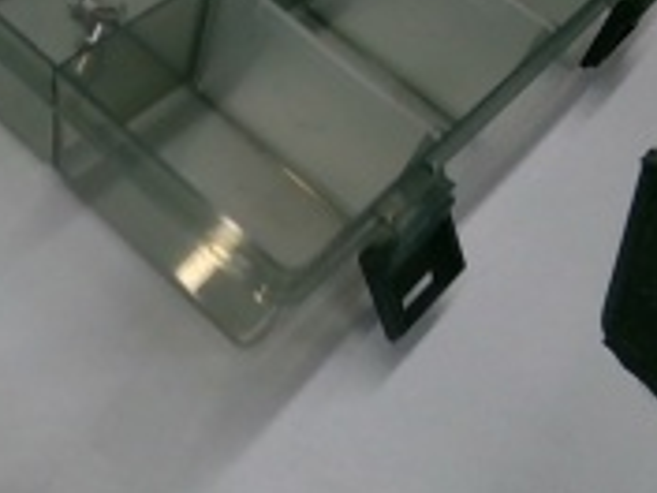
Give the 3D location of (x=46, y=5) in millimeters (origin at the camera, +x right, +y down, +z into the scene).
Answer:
(-78, -67, 214)

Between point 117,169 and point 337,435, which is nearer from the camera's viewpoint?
point 117,169

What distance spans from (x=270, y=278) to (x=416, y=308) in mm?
50

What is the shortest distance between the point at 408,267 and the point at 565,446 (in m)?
0.055

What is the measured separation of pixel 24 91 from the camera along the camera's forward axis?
6.75 inches

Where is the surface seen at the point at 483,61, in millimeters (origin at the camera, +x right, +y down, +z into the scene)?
(38, -47, 216)

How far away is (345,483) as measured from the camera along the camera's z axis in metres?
0.173

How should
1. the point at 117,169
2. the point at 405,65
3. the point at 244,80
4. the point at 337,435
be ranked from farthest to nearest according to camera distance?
the point at 405,65 → the point at 244,80 → the point at 337,435 → the point at 117,169

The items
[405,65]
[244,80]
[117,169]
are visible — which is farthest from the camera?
[405,65]

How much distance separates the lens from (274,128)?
0.204 m

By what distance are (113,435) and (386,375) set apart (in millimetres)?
63

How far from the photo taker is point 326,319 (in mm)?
192

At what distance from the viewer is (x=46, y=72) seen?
0.511 ft

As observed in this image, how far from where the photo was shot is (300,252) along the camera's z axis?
0.199 m

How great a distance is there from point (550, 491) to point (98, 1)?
6.49 inches

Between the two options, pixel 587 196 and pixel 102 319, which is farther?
pixel 587 196

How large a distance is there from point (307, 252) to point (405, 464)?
0.177ft

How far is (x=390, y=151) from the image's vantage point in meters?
0.184

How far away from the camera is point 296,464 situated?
172 millimetres

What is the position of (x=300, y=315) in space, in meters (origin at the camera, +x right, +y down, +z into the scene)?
(-0.007, 0.016, 0.190)

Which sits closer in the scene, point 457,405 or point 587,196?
point 457,405

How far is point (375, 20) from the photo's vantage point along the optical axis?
230mm
